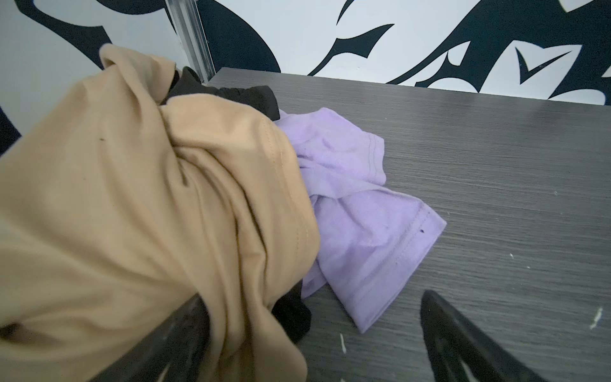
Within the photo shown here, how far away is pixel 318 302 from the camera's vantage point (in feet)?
0.506

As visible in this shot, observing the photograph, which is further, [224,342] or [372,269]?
[372,269]

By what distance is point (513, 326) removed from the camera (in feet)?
0.492

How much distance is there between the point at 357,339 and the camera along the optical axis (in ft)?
0.465

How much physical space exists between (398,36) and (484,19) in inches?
5.05

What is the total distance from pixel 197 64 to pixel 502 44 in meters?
0.547

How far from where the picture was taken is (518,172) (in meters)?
0.251

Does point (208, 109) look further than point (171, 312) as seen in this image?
Yes

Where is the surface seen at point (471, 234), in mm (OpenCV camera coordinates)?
(145, 45, 196)

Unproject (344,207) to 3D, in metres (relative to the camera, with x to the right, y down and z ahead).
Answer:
(0.024, 0.018, 0.163)

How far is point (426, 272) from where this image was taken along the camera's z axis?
172 mm

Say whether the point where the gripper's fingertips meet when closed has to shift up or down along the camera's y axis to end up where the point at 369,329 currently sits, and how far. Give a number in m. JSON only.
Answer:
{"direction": "down", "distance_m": 0.043}

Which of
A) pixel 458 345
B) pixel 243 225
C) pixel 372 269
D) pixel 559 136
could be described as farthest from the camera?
pixel 559 136

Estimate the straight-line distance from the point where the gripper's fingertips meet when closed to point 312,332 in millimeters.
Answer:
65

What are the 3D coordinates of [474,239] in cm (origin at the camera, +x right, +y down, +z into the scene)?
(14.6, 4.8, 19.3)

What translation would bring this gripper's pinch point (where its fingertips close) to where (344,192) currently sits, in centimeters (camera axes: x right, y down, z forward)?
(2.3, -4.4, 5.6)

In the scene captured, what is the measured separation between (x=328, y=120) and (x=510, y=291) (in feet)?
0.717

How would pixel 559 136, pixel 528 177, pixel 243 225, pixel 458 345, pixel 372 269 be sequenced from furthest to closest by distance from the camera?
pixel 559 136, pixel 528 177, pixel 372 269, pixel 243 225, pixel 458 345

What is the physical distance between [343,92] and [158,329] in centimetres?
36.2

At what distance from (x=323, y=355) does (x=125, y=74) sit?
0.611ft

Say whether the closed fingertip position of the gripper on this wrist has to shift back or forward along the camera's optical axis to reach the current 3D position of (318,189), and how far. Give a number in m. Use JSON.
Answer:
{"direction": "forward", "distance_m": 0.055}

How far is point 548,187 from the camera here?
9.31 inches

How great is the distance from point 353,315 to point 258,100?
0.589 feet

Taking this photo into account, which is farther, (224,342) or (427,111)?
(427,111)

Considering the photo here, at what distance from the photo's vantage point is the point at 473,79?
39.5cm

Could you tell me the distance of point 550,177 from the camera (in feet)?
0.809

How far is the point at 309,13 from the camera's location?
0.363 meters
